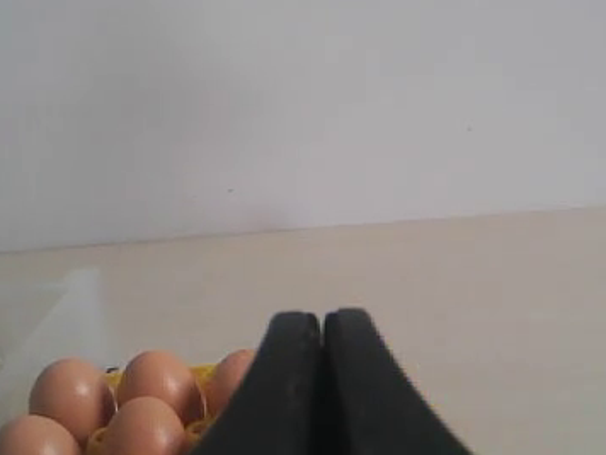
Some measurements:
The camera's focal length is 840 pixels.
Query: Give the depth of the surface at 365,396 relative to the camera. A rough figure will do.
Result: 9cm
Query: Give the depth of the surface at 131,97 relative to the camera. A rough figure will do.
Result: 69cm
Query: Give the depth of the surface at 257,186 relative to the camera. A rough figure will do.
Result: 73cm
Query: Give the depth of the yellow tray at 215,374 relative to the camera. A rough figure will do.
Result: 42cm
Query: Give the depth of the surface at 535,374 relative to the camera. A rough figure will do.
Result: 52cm
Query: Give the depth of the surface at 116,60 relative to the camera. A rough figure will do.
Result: 68cm
